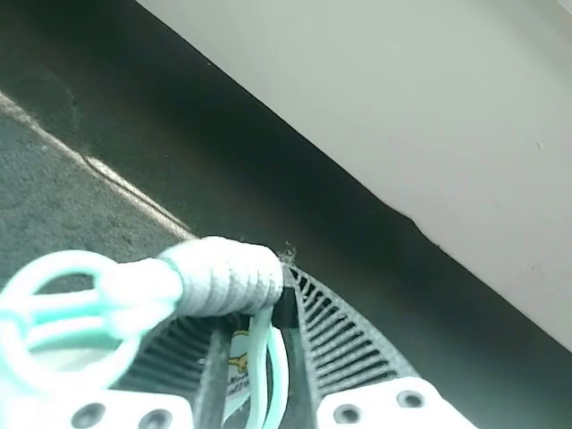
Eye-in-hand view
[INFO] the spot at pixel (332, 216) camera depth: 40 cm
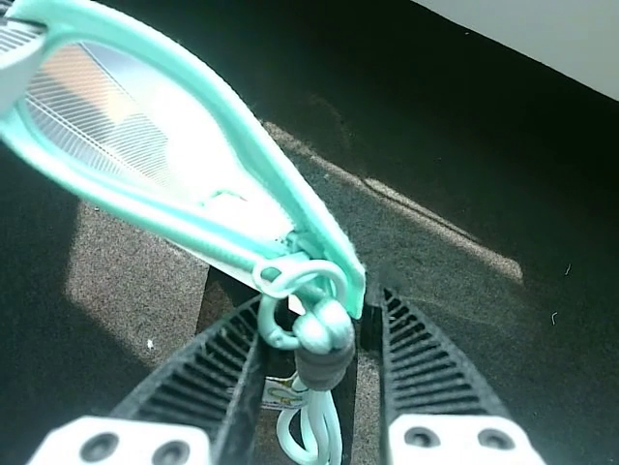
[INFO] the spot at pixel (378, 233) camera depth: 31 cm
